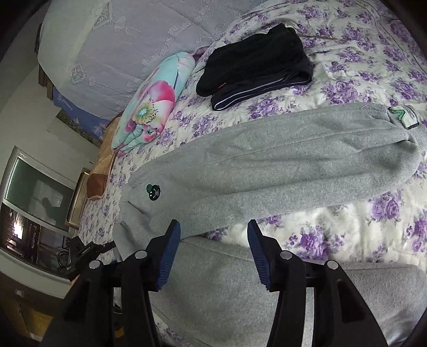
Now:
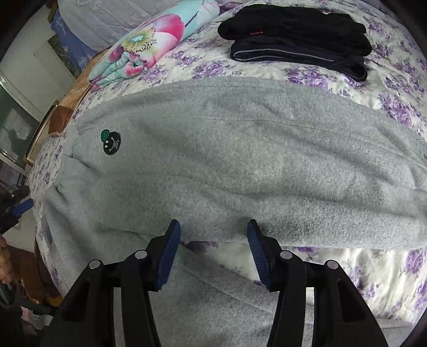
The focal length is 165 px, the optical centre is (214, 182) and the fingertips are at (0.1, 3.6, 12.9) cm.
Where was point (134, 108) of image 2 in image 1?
[164, 166]
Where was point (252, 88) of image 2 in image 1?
[227, 134]
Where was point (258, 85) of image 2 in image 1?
[230, 131]
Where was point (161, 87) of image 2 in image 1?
[177, 149]
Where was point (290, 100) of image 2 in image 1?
[247, 137]
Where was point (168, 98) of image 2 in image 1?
[183, 155]
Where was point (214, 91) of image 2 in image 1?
[207, 143]
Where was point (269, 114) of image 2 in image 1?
[238, 150]
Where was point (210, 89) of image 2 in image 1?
[205, 142]
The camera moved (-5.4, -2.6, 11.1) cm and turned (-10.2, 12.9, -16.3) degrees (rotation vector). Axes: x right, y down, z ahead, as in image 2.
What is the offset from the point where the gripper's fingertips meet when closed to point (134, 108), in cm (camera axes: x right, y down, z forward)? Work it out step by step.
Match in image 1: (164, 166)
Lens distortion: too large to triangulate
Depth ≈ 21.8 cm
Right of the camera ≈ -12.5 cm
Down from the camera ≈ -11.5 cm
From the fingertips = (right, down, depth) - fingertips = (-12.5, -11.5, 21.8) - (0.1, 3.6, 12.9) = (-12.6, -15.1, 8.9) cm
Between the fingers? no
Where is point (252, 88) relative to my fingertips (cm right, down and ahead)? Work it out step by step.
Match in image 1: (227, 134)
Lens distortion: too large to triangulate
Depth ≈ 15.5 cm
Right of the camera ≈ 4.1 cm
Down from the camera ≈ -10.1 cm
From the fingertips = (right, down, depth) - fingertips = (4.1, -10.1, 15.5) - (0.1, 3.6, 12.9) = (4.0, -13.7, 2.6) cm
Between the fingers? no
